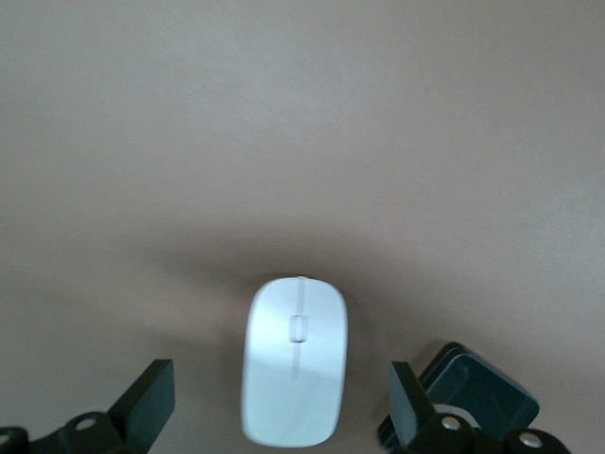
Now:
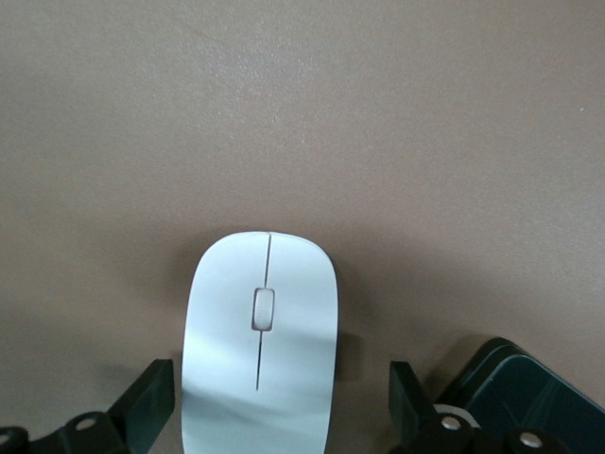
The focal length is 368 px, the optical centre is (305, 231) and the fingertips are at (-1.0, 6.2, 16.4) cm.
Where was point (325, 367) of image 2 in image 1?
[338, 365]
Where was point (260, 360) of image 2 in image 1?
[294, 361]
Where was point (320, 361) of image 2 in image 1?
[335, 361]
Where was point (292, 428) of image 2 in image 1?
[316, 403]
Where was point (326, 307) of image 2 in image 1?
[338, 326]
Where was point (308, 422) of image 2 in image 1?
[327, 400]
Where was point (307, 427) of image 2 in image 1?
[326, 403]
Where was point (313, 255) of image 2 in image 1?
[330, 293]
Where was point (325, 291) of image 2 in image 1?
[338, 316]
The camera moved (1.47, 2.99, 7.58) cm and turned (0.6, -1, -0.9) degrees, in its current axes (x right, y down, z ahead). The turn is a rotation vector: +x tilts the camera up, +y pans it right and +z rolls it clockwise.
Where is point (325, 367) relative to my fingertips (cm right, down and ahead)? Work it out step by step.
Match in image 1: (338, 365)
Lens distortion: small
Without the rotation = (338, 365) rotated by (-0.6, 1, 0.9) degrees = (342, 370)
Parallax in x = 342 − 325 = 17 px
Pixels from centre = 342 − 305 = 37 px
Depth = (focal length × move right − pixels from centre × move ahead) ÷ parallax = (368 × 1.47 − 37 × 7.58) ÷ 17 = (540.96 − 280.46) ÷ 17 = 260.5 ÷ 17 = 15.3 cm
Right of the camera = (x − centre x) × depth ÷ focal length = (325 − 305) × 15.3 ÷ 368 = 0.8 cm
Down from the camera = (y − centre y) × depth ÷ focal length = (367 − 231) × 15.3 ÷ 368 = 5.7 cm
Offset = (right, down, depth) − fingertips = (0.8, 5.7, 15.3) − (-1.0, 6.2, 16.4) = (1.8, -0.5, -1.1) cm
Between the fingers? yes
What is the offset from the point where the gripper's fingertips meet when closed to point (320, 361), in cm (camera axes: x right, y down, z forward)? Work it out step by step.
Match in image 1: (335, 361)
Lens distortion: small
Without the rotation = (335, 361) rotated by (-0.6, 1, 0.9) degrees = (340, 366)
Parallax in x = 340 − 320 = 20 px
Pixels from centre = 340 − 305 = 35 px
Depth = (focal length × move right − pixels from centre × move ahead) ÷ parallax = (368 × 1.47 − 35 × 7.58) ÷ 20 = (540.96 − 265.3) ÷ 20 = 275.66 ÷ 20 = 13.8 cm
Right of the camera = (x − centre x) × depth ÷ focal length = (320 − 305) × 13.8 ÷ 368 = 0.6 cm
Down from the camera = (y − centre y) × depth ÷ focal length = (361 − 231) × 13.8 ÷ 368 = 4.9 cm
Offset = (right, down, depth) − fingertips = (0.6, 4.9, 13.8) − (-1.0, 6.2, 16.4) = (1.6, -1.3, -2.6) cm
Between the fingers? maybe
